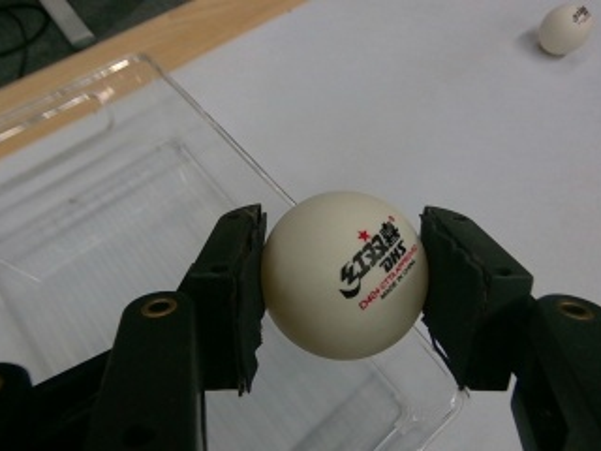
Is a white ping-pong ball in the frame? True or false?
True
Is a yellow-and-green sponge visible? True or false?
False
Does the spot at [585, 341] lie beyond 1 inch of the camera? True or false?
True
